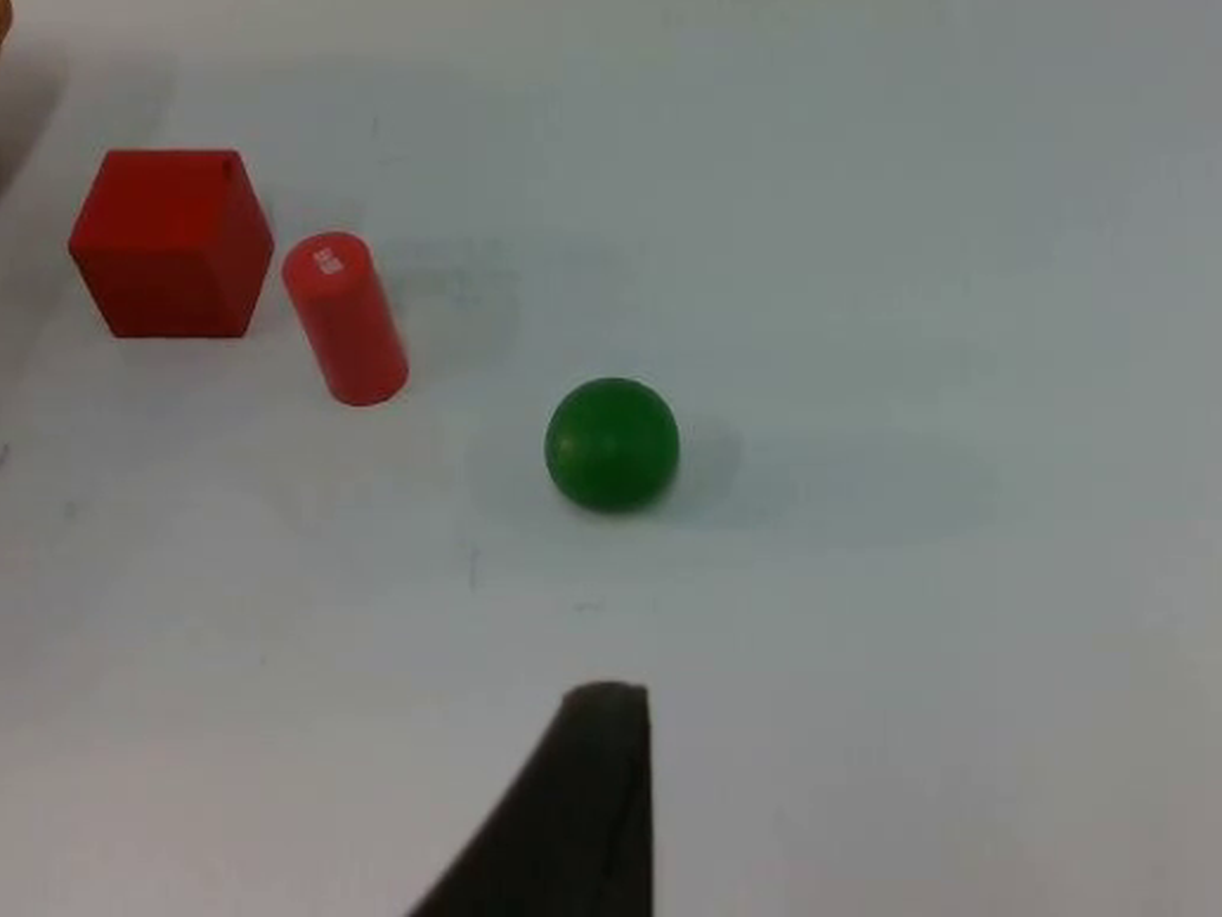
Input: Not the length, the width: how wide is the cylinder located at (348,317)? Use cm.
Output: About 2.8 cm across.
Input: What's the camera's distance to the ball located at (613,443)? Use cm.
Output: Roughly 44.8 cm from the viewpoint.
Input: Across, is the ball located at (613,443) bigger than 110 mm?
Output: no
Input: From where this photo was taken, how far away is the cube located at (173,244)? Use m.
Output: The cube located at (173,244) sits about 0.491 m away.
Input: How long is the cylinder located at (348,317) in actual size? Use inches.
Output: That's around 2.5 in.
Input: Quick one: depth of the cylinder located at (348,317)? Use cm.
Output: Its depth is about 47.0 cm.
